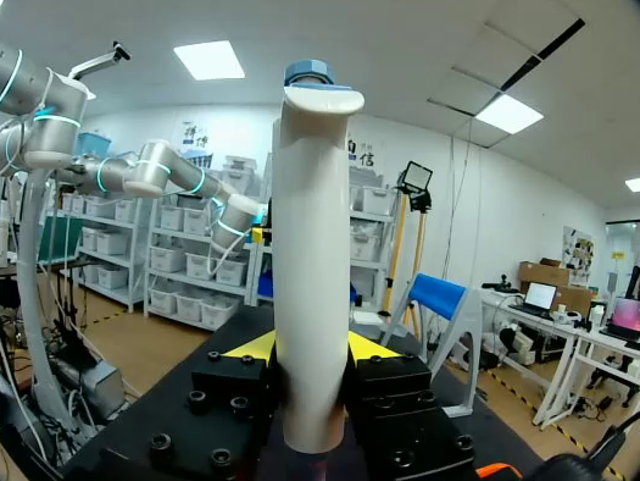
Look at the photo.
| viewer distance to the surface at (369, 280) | 271.7 cm. |
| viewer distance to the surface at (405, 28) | 129.2 cm. |
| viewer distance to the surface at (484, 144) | 271.8 cm. |
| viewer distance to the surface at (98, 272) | 228.4 cm. |
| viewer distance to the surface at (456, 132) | 266.2 cm. |
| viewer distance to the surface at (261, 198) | 222.3 cm. |
